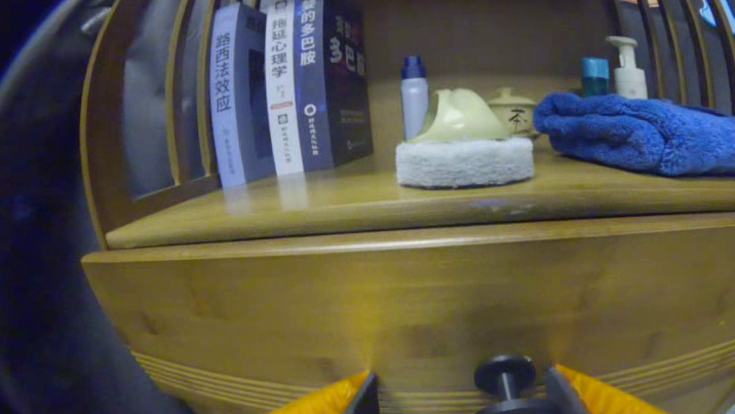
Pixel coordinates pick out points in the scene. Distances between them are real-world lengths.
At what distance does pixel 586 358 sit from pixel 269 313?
15.4 cm

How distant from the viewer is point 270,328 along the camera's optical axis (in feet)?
0.493

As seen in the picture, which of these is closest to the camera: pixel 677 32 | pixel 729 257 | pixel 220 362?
pixel 729 257

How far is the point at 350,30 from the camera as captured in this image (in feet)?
1.327

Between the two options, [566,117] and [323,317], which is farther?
[566,117]

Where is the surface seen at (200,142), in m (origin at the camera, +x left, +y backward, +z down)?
(0.187, -0.331, -0.085)

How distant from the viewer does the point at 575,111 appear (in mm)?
222

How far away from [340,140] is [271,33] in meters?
0.177

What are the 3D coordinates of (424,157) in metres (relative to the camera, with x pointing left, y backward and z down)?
(-0.028, -0.166, -0.029)

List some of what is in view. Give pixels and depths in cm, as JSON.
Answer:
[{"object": "worktop", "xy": [372, 212], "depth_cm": 15.1}, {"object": "drawer", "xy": [454, 308], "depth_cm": 12.7}]

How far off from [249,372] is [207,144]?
275 millimetres

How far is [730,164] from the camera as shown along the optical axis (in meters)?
0.120

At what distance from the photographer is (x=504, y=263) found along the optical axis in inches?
4.68

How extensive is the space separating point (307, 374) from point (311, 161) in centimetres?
25.5

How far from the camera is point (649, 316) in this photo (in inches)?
4.22

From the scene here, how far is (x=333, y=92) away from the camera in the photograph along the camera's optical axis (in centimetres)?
35.6

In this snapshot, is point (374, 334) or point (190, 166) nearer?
point (374, 334)

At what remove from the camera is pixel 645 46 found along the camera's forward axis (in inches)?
11.70
